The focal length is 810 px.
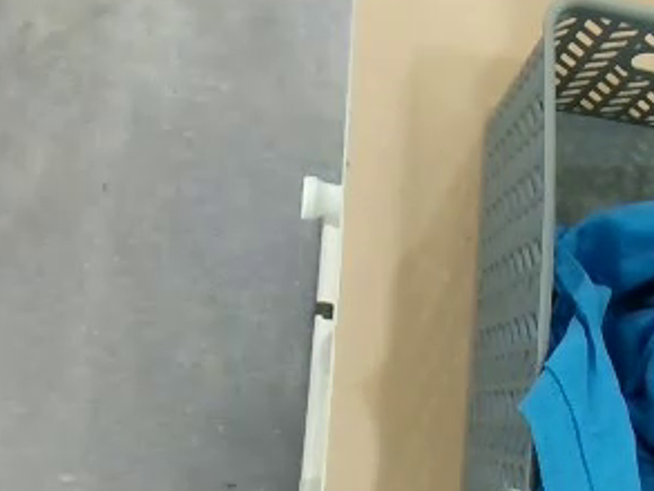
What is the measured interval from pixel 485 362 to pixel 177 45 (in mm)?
1120

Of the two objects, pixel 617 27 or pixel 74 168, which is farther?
pixel 74 168

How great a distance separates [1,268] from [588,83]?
1111 mm

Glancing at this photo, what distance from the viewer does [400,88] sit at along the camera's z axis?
483mm

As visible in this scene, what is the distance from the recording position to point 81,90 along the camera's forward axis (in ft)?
4.487

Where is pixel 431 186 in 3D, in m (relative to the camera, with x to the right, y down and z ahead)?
(0.062, -0.035, 0.473)

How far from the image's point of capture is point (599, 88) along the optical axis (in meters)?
0.452

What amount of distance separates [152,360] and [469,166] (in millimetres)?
926

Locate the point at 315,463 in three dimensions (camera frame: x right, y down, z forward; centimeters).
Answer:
(-1.7, 34.4, 124.7)

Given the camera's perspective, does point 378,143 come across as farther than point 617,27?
Yes

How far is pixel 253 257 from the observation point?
134.3 centimetres

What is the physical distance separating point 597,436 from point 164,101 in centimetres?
118.5

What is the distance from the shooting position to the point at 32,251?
1306mm

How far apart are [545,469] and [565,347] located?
0.175 ft

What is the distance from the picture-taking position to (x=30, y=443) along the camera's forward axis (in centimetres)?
124.6

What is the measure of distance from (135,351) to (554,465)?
1.066m

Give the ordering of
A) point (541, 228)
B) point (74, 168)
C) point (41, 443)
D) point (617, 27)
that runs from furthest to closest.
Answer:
point (74, 168) > point (41, 443) > point (617, 27) > point (541, 228)

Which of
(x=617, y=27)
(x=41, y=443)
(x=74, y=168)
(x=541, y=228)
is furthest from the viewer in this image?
(x=74, y=168)

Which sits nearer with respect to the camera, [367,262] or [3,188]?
[367,262]

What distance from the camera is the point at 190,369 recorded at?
1297 mm

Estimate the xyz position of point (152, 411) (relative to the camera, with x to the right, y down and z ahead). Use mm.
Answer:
(-284, 270, 1278)

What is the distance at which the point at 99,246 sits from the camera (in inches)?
51.94

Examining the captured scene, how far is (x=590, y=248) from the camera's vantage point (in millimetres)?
411
